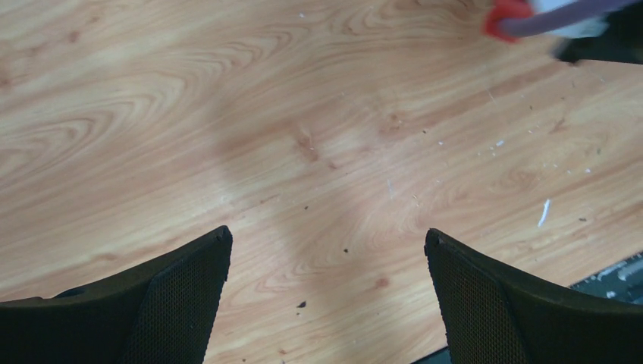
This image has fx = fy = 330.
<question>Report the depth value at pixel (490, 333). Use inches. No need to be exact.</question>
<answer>3 inches.</answer>
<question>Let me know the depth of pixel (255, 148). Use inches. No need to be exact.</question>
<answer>I'd say 12 inches.</answer>
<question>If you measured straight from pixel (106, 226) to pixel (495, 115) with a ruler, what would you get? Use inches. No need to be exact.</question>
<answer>Roughly 16 inches in a straight line.</answer>
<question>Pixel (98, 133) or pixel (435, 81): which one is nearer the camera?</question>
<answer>Pixel (98, 133) is closer to the camera.</answer>
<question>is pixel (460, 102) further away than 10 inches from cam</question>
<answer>Yep.</answer>
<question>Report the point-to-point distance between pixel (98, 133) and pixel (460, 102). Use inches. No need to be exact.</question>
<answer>Just about 13 inches.</answer>
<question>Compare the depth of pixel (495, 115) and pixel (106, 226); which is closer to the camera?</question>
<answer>Pixel (106, 226) is closer.</answer>
